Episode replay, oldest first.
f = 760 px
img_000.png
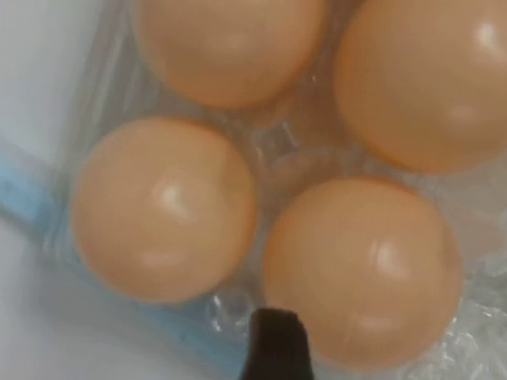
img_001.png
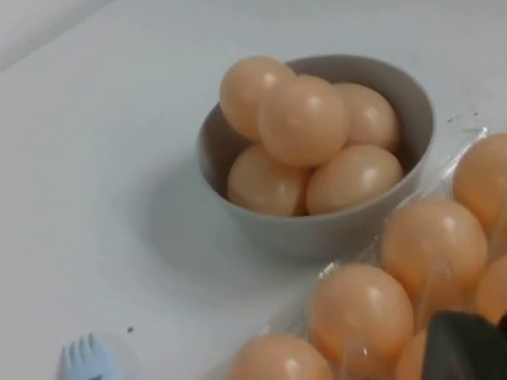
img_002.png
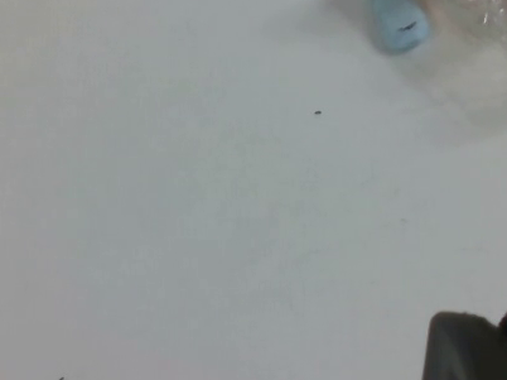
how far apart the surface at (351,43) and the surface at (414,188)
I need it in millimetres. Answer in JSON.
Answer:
{"estimate_mm": 124}
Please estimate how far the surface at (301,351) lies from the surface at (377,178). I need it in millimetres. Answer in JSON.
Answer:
{"estimate_mm": 94}
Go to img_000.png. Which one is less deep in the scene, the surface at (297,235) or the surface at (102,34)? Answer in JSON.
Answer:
{"estimate": "surface at (297,235)"}
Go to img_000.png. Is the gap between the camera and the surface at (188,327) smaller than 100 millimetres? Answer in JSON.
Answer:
{"estimate": false}
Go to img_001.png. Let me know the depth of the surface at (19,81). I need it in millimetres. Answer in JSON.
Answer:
{"estimate_mm": 629}
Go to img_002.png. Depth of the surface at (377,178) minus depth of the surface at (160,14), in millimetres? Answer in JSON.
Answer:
{"estimate_mm": -175}
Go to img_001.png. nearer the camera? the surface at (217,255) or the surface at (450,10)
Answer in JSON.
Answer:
{"estimate": "surface at (217,255)"}
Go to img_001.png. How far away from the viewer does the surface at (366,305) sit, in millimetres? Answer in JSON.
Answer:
{"estimate_mm": 335}
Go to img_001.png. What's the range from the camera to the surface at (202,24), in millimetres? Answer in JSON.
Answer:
{"estimate_mm": 618}
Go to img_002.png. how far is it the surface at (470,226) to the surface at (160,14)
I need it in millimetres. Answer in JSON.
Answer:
{"estimate_mm": 288}
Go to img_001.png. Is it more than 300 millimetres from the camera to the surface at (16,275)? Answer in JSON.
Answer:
{"estimate": true}
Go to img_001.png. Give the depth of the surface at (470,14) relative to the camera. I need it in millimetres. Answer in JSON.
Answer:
{"estimate_mm": 537}
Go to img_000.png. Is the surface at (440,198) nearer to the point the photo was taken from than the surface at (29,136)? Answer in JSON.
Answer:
{"estimate": true}
